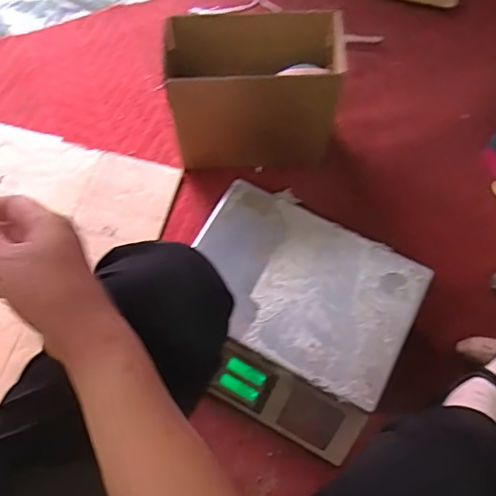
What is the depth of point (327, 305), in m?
0.719
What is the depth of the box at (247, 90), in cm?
85.2
